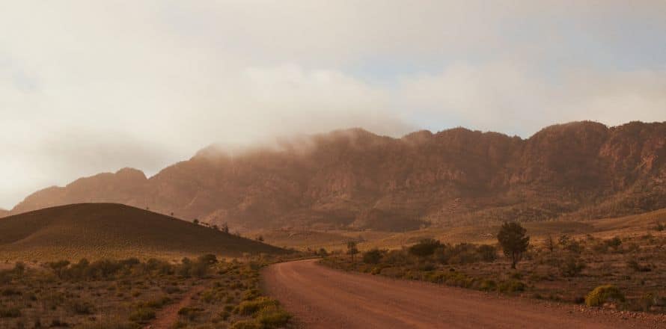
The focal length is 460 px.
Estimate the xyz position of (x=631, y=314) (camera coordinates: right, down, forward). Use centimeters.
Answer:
(1103, 555, 1711)

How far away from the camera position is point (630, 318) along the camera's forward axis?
16.5 m

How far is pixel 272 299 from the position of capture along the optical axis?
24.5 metres

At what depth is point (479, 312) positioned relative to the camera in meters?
18.8

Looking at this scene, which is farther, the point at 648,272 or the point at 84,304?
the point at 648,272

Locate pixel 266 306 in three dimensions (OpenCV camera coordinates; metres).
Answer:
(-3.09, 6.54, 21.33)

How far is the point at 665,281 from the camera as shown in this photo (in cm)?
2750

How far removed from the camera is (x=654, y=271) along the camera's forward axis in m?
33.3

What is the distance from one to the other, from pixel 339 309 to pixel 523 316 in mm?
7691

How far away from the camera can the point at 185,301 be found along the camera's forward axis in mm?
26766

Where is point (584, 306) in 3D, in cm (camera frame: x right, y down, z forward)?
(1064, 599, 1955)

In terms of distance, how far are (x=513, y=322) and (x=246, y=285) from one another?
22.0 metres

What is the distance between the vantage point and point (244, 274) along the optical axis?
4647 centimetres

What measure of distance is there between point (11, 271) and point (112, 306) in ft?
118

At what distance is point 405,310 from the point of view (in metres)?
19.9

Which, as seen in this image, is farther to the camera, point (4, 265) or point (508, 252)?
point (4, 265)

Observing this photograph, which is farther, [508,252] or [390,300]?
[508,252]

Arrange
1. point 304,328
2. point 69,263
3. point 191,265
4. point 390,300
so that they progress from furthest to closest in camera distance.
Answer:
point 69,263, point 191,265, point 390,300, point 304,328

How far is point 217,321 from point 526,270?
30.4 metres

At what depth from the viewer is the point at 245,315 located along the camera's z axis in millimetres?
20203

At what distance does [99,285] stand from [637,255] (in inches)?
2040

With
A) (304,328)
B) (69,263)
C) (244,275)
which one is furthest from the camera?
(69,263)

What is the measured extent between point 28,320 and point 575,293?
1008 inches
